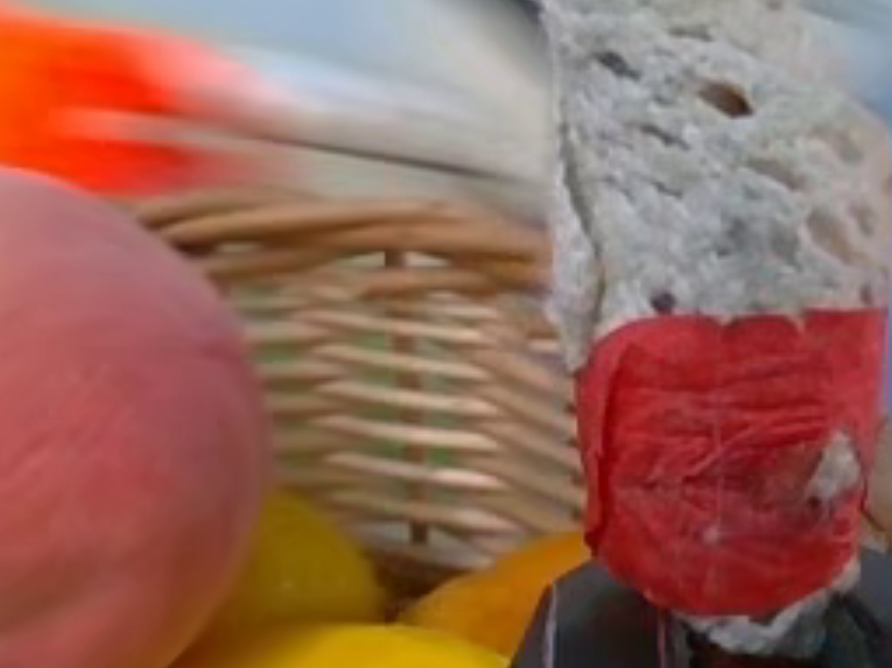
Query: If this image were projected onto a see-through screen, is the red tape on the right or left for viewers on the projector's side?
Result: right
Query: After spinning the image half a turn, is the red tape on the right-hand side?
Result: no
